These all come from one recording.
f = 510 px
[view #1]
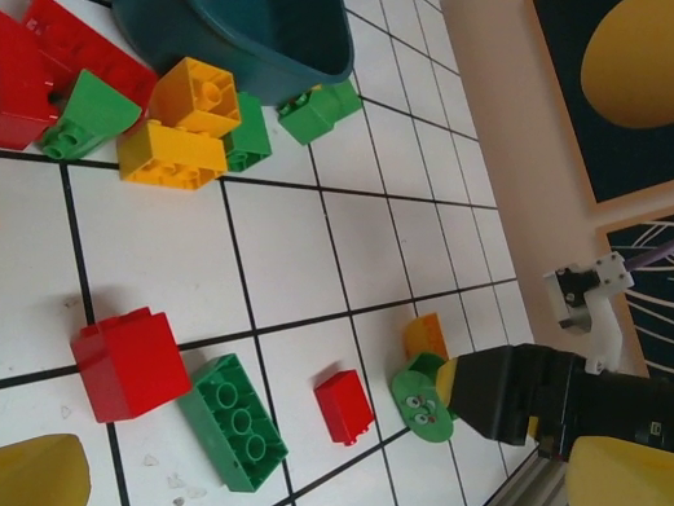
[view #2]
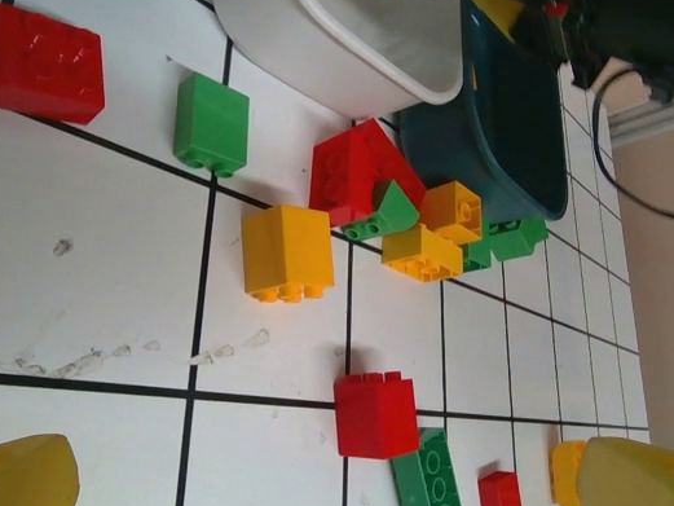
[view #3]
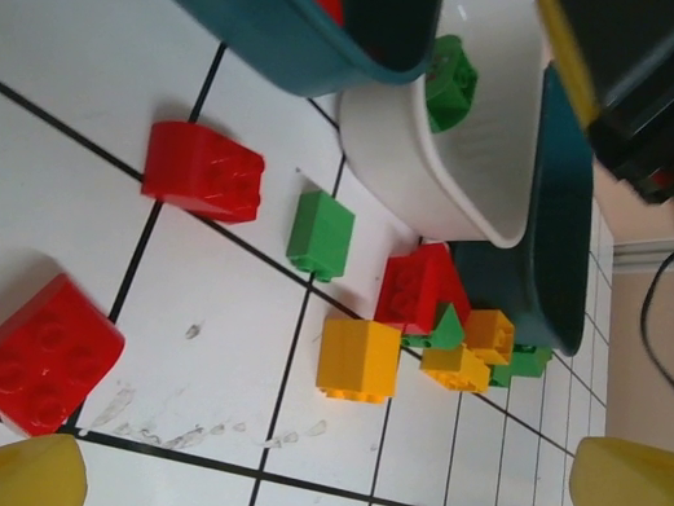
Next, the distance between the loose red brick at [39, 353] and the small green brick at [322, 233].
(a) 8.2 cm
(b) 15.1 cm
b
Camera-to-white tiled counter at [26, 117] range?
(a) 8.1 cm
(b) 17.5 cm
b
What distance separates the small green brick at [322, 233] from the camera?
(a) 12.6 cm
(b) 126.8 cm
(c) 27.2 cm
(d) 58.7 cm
c
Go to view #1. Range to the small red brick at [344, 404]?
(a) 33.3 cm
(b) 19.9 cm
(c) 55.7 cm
a
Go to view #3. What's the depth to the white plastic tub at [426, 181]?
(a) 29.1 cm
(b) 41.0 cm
a
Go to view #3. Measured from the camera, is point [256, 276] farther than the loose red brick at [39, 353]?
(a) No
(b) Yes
b
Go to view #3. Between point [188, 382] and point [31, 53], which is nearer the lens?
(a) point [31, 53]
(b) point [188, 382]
a
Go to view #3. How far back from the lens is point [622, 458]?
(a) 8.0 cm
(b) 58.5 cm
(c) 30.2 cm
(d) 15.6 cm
a
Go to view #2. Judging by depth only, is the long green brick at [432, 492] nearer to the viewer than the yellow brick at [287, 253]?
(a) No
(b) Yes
a
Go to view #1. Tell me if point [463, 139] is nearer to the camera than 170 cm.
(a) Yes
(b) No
a
